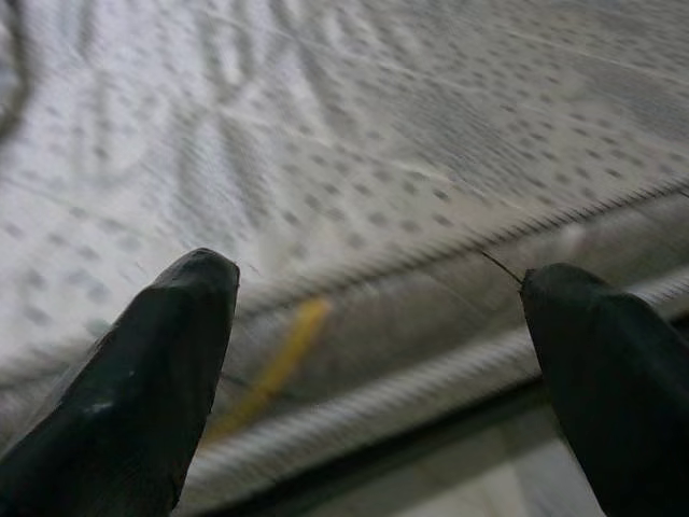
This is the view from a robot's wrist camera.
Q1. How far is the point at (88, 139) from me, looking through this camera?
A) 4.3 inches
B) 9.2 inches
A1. B

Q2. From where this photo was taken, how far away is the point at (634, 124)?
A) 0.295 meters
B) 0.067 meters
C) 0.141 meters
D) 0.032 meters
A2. A

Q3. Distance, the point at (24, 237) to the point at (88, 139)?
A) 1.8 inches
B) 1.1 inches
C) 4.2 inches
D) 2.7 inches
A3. D

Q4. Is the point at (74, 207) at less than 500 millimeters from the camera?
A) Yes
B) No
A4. A

